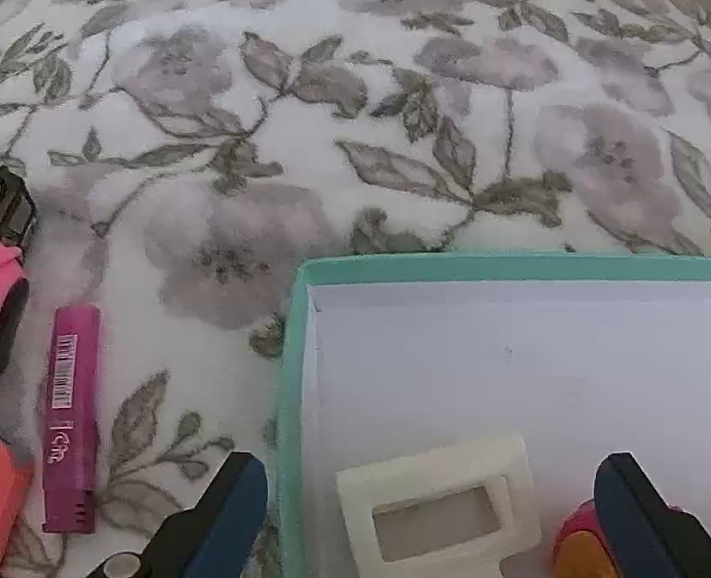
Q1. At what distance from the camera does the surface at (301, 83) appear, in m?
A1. 0.230

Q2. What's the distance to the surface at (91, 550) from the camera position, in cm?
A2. 14.5

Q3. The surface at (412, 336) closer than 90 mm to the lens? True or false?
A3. False.

